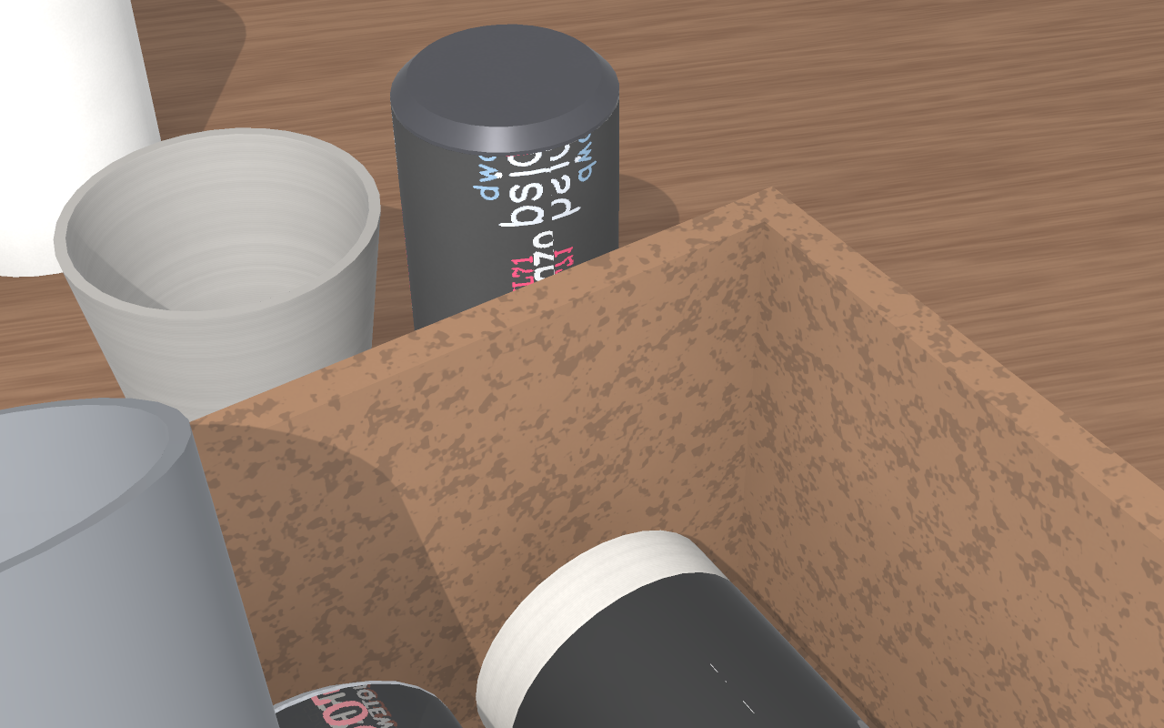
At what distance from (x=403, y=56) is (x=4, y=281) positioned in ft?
0.61

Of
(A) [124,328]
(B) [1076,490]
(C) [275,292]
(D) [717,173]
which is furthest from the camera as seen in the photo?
(D) [717,173]

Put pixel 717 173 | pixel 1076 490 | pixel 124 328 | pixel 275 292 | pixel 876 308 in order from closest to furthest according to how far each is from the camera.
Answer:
1. pixel 1076 490
2. pixel 876 308
3. pixel 124 328
4. pixel 275 292
5. pixel 717 173

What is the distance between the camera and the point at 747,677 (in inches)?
12.78

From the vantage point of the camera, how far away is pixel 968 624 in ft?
1.11

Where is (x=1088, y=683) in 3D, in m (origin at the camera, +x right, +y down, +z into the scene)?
(0.098, 0.062, 0.312)

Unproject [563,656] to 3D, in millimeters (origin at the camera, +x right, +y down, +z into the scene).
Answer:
(-4, 61, 336)

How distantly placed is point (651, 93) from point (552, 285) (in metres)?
0.29

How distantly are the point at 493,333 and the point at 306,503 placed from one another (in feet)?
0.16

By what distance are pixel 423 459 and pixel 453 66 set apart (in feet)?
0.32

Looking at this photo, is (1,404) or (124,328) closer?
(124,328)

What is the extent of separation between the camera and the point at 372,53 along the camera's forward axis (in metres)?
0.64

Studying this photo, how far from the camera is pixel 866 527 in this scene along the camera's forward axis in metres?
0.36

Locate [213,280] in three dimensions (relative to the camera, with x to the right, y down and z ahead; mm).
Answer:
(-106, -24, 465)

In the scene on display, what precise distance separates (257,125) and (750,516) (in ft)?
0.93

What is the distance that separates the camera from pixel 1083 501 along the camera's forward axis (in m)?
0.29

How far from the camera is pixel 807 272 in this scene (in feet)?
1.12

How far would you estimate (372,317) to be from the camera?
435mm

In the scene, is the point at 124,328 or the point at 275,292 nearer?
the point at 124,328

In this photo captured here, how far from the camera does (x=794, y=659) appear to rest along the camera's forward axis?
33.7cm

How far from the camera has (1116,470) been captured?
0.29m

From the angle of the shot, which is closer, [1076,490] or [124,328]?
[1076,490]

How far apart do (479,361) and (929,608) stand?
0.371ft
